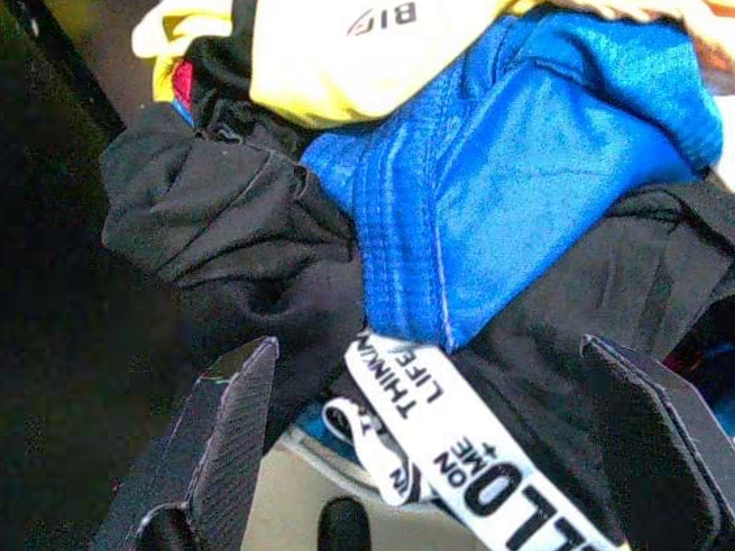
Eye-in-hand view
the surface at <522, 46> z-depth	202 millimeters
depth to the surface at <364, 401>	194 millimeters
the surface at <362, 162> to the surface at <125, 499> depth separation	143 millimeters
